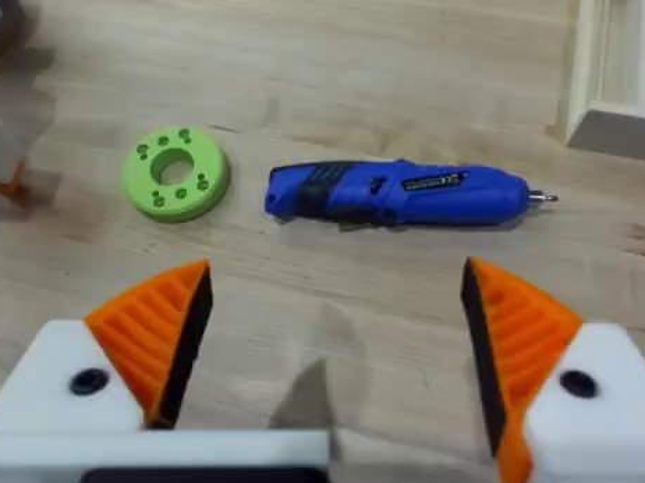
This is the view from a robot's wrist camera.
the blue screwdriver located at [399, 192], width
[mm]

About 50 mm.

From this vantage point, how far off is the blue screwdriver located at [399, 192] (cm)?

About 38.7 cm.

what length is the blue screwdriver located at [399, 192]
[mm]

About 227 mm.

